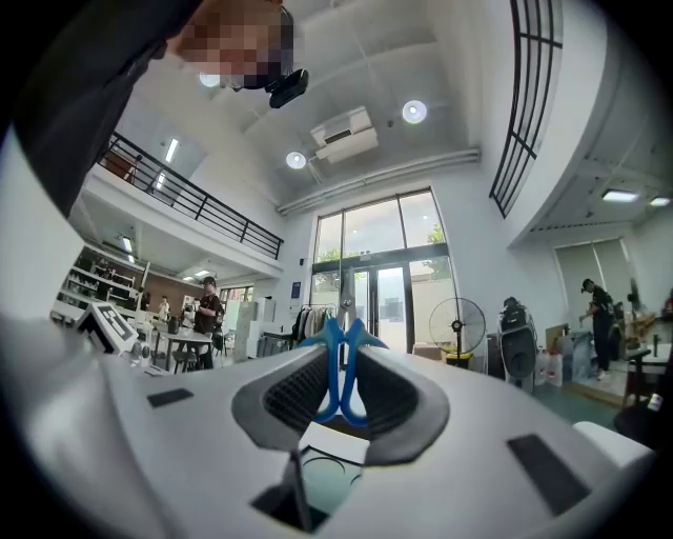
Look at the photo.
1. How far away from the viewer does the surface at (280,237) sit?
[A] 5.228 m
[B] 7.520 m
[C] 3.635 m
A
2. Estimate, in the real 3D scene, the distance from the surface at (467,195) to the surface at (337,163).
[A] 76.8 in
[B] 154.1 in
B
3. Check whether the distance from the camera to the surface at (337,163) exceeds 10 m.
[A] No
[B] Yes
A
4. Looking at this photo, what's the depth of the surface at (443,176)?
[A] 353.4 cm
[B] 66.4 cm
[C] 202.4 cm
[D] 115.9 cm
A
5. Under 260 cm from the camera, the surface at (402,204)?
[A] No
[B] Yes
A
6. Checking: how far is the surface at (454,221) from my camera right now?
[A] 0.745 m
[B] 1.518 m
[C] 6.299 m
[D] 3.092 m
D
